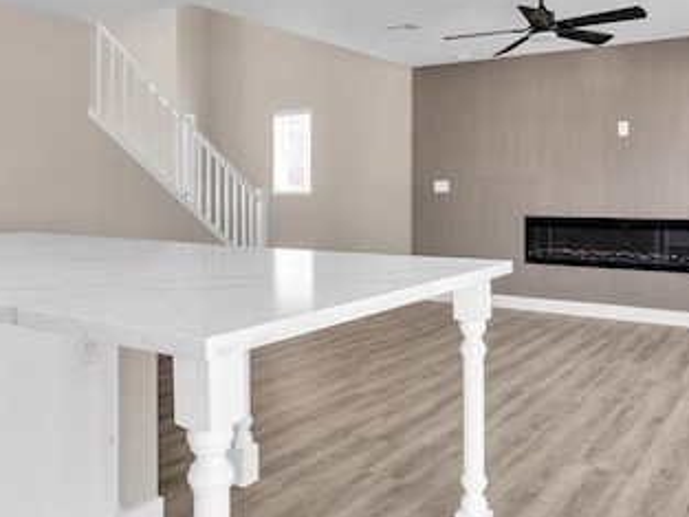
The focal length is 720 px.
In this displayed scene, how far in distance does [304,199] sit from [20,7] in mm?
4050

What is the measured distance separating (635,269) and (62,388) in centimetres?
528

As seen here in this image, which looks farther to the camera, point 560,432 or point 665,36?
point 665,36

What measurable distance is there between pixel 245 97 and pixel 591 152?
4.44 m

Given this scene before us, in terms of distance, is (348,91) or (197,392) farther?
(348,91)

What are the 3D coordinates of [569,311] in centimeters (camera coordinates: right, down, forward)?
(207, 47, 655)

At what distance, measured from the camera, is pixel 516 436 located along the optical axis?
3336 millimetres

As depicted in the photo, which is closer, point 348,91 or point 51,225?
point 51,225

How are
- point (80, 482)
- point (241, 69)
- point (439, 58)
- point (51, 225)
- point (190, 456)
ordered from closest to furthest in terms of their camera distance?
point (80, 482), point (190, 456), point (51, 225), point (439, 58), point (241, 69)

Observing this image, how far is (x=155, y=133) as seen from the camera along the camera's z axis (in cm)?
735

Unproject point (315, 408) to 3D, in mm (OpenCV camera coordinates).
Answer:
(-143, 768, 3782)

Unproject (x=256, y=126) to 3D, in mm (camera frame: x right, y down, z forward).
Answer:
(-1080, -1647, 8826)

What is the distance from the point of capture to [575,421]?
3.56 metres

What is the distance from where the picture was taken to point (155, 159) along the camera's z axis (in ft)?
23.1

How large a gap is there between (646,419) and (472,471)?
1.78 metres

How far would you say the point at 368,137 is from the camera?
25.4 feet

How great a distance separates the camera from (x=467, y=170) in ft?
23.2

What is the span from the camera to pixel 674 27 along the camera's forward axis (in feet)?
17.7

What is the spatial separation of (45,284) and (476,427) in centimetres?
130

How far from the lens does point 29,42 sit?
5.15 meters

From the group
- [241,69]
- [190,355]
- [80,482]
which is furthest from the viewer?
[241,69]

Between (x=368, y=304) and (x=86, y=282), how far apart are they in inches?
28.7

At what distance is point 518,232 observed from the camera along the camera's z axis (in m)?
6.80
